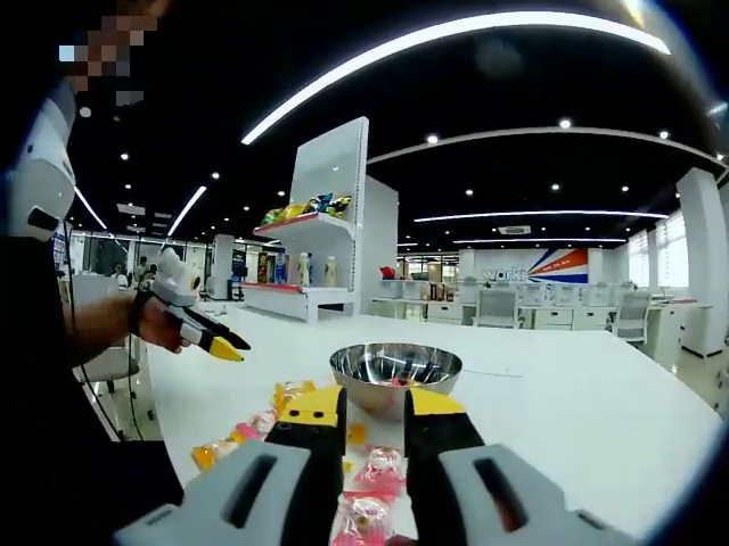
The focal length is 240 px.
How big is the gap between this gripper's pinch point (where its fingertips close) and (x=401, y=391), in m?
0.149

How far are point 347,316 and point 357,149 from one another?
1.056 m

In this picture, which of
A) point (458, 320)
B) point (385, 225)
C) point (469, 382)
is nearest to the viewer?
point (469, 382)

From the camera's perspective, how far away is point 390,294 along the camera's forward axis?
3.074 metres

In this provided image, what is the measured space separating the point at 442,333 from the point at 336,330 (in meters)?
0.434

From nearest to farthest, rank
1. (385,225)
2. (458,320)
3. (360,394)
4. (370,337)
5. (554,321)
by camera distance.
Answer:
(360,394) → (370,337) → (554,321) → (458,320) → (385,225)

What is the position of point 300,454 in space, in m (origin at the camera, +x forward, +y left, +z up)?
(0.048, 0.020, -0.048)

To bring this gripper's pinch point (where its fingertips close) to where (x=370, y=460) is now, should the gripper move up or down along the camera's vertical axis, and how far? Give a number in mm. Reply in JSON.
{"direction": "down", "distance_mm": 141}

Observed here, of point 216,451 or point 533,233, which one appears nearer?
point 216,451

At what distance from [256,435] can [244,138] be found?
119.59 inches

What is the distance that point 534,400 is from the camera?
1.031 ft

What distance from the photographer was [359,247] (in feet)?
4.618

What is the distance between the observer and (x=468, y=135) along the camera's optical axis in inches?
95.46

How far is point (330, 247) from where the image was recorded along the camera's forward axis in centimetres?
142.6

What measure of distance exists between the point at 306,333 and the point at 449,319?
1912mm

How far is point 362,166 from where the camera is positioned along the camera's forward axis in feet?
4.684

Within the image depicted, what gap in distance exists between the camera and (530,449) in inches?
7.52

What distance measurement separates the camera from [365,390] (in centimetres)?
26.3

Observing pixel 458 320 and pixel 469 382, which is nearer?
pixel 469 382

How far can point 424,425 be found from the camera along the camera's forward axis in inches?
2.88

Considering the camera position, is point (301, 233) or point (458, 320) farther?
point (458, 320)

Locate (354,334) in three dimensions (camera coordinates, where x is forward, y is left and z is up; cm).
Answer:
(90.0, 7.8, -23.3)

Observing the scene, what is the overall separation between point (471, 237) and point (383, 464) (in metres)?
6.341

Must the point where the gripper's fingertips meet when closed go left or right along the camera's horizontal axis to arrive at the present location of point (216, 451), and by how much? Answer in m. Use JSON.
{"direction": "left", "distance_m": 0.181}

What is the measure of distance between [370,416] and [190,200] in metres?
5.761

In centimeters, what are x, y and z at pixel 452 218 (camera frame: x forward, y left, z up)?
(529.6, -180.7, 129.1)

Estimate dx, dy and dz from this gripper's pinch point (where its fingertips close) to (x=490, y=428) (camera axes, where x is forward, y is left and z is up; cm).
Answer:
(13.6, -15.4, -16.6)
